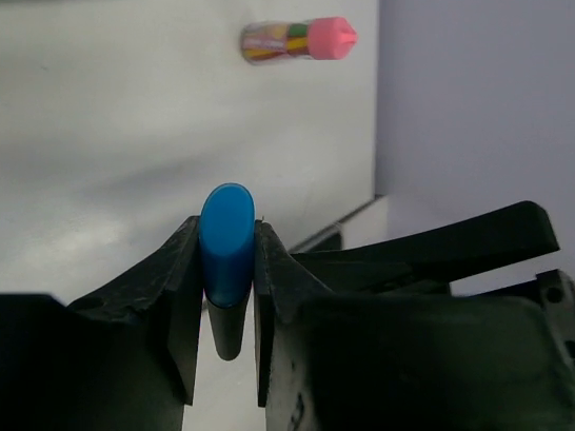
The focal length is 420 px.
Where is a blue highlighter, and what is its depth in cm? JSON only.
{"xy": [227, 214], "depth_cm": 12.0}
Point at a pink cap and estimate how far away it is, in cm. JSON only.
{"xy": [333, 36], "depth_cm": 40.3}
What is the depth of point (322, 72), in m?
0.622
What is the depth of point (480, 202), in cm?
74.3
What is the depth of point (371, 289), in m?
0.189
